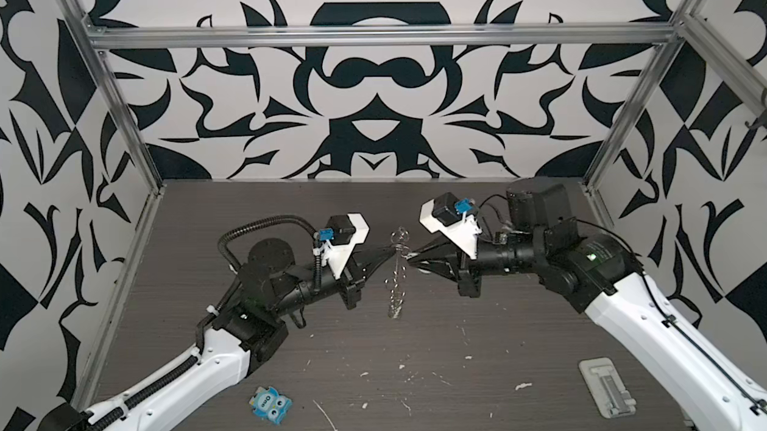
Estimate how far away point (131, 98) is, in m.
1.069
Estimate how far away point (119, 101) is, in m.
1.051
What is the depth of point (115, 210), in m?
1.088
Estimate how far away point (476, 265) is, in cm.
61.0
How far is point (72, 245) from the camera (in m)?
0.933
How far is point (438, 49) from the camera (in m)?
0.998
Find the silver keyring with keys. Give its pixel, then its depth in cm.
(421, 320), 97.3 cm
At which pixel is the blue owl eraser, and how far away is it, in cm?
(268, 403), 85.0 cm
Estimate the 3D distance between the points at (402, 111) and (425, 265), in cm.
55.6
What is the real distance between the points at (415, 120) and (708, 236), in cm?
64.9
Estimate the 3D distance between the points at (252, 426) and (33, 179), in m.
0.591
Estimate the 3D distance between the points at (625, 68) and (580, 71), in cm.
9.7
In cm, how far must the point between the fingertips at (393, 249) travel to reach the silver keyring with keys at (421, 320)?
33.0
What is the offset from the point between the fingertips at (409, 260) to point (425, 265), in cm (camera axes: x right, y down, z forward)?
2.3, 0.6, -0.9
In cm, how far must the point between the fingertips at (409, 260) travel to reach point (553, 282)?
21.3
